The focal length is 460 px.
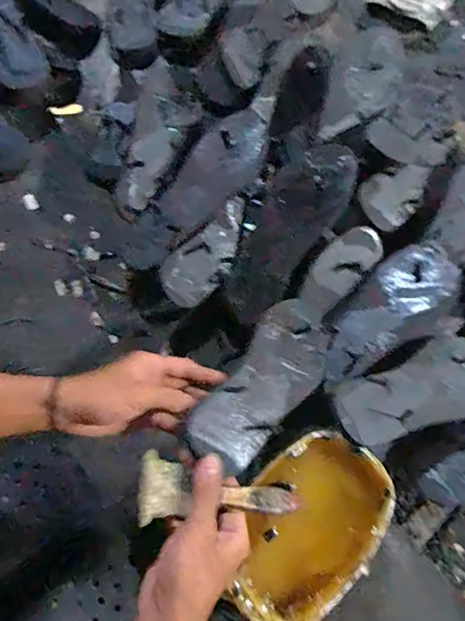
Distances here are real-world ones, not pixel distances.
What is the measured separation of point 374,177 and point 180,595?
1.650 feet

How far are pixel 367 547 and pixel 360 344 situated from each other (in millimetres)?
213

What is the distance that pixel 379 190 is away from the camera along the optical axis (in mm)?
587

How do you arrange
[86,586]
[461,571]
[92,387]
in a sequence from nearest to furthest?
[92,387], [86,586], [461,571]

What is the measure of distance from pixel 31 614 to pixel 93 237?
439 millimetres

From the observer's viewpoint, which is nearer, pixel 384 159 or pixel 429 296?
pixel 429 296

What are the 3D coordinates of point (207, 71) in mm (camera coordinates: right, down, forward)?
(-33, -317, 613)

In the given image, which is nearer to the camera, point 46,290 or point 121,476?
point 121,476

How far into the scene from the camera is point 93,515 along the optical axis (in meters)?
0.520

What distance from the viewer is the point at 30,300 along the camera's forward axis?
0.610 meters

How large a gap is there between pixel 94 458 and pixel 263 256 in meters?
0.319

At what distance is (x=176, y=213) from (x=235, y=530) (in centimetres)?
37.6

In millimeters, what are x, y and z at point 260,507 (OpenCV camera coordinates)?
(24, 168, 395)

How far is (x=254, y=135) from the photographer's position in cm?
59.0

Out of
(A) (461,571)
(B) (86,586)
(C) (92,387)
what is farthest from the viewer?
(A) (461,571)

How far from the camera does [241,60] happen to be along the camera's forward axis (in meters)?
0.595

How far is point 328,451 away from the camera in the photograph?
1.597 feet

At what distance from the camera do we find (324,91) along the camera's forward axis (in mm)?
620

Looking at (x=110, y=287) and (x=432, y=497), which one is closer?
(x=432, y=497)

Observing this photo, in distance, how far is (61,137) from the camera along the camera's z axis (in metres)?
0.682

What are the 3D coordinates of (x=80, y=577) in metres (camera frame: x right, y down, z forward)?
(-0.162, 0.284, 0.491)

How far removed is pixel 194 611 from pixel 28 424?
0.636ft

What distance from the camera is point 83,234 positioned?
0.634m
